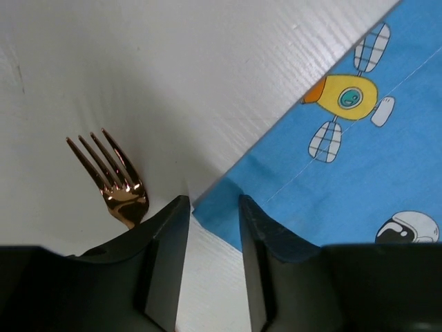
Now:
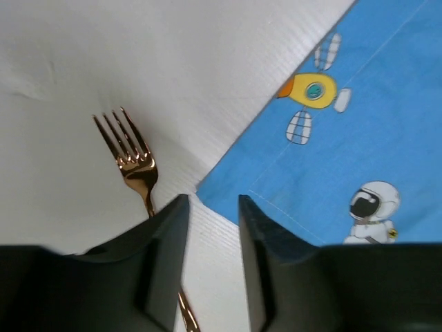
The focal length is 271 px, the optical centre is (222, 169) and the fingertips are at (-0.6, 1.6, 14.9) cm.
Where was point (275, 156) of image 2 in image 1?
[293, 174]
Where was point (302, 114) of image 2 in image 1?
[330, 126]
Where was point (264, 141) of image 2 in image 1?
[281, 155]
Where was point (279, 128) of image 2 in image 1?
[301, 141]
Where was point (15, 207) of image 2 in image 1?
out of view
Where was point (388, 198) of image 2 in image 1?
[424, 232]
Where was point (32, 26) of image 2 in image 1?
out of view
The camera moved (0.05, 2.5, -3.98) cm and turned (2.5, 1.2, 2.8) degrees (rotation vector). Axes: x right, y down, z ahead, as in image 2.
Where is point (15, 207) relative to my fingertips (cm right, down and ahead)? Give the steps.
Match in image 1: out of view, so can't triangulate
Estimated depth ≈ 18.4 cm
Right of the camera ≈ -14.3 cm
Down from the camera ≈ 2.6 cm
Offset = (right, down, depth) - fingertips = (-14.3, 2.6, 18.4) - (-0.6, 1.6, 14.9) = (-13.7, 1.0, 3.5) cm
Would the fingertips close on that exact spot? no
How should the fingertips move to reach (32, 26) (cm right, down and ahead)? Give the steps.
Match in image 1: out of view, so can't triangulate
Estimated depth ≈ 14.7 cm
Right of the camera ≈ -10.5 cm
Down from the camera ≈ -7.9 cm
Offset = (right, down, depth) - fingertips = (-10.5, -7.9, 14.7) - (-0.6, 1.6, 14.9) = (-9.9, -9.5, -0.2) cm
Would the fingertips close on that exact spot? no
